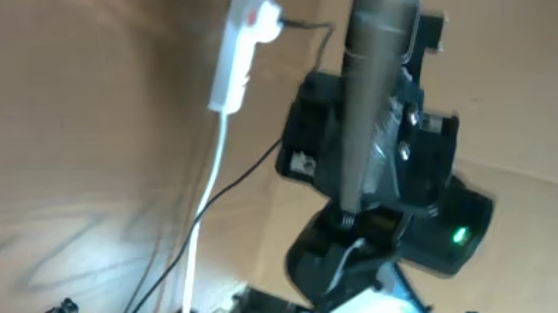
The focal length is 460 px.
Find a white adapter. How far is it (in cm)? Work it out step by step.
Location: (252, 23)
Edges: (226, 28), (274, 38)
Size in the image = √((274 − 226)² + (38 − 28)²) = 49 px
Real size ≈ 6.4 cm
Distance = focal length × real size / size in the image = 460 × 6.4 / 49 = 60.1 cm
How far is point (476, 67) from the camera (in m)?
0.909
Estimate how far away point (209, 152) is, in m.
0.670
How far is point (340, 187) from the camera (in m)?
0.243
